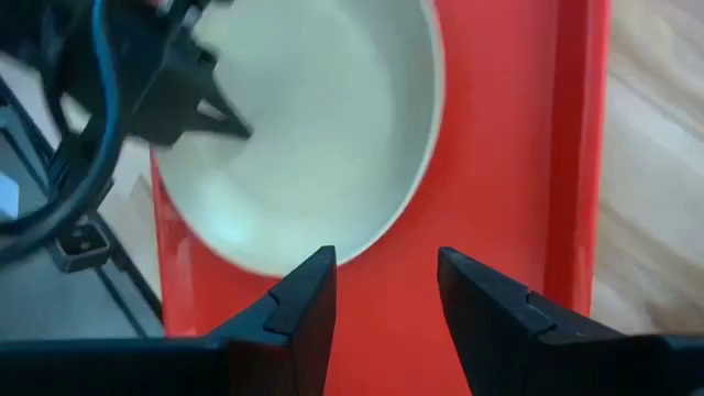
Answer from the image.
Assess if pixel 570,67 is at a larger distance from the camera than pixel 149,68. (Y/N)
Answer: Y.
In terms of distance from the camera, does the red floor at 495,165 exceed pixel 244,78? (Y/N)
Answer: N.
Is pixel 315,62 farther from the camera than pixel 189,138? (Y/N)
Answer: N.
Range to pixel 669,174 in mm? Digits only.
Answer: 184
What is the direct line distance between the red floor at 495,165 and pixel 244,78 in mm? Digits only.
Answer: 206
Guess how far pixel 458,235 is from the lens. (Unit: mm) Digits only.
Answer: 235
